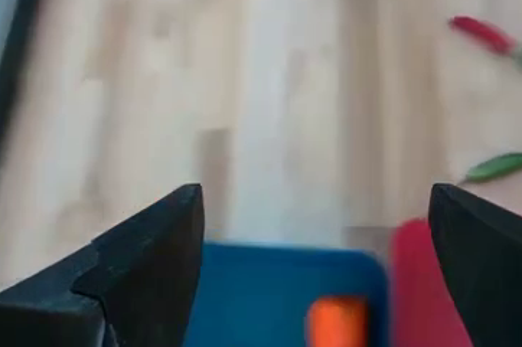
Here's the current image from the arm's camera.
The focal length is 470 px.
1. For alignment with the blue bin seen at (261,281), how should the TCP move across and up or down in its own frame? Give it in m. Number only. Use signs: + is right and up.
(-0.020, -0.174)
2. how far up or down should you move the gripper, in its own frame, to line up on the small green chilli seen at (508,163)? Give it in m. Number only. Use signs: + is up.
-0.089
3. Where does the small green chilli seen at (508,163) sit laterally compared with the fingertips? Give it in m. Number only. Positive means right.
+0.164
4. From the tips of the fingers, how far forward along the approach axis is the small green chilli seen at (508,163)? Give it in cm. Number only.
22.2
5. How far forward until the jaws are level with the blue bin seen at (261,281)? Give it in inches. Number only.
7.7
